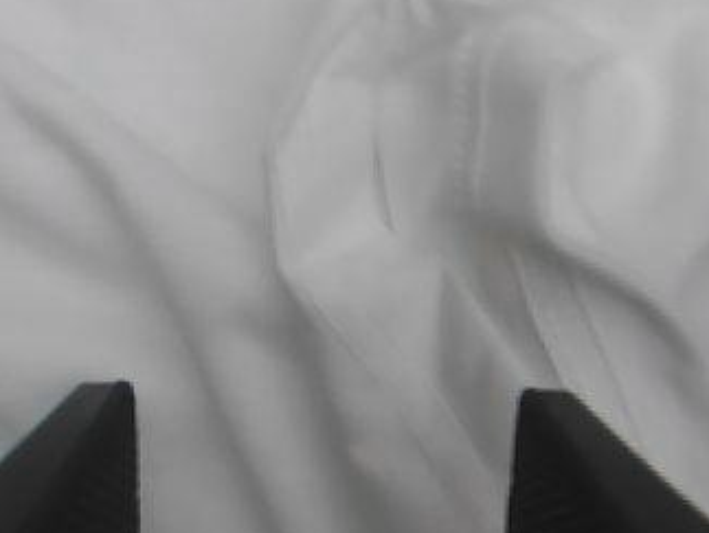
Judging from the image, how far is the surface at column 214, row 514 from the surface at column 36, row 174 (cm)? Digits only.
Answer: 7.4
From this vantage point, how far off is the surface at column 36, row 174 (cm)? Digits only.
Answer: 21.0
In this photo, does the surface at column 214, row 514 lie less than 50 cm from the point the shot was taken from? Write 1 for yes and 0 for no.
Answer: 1
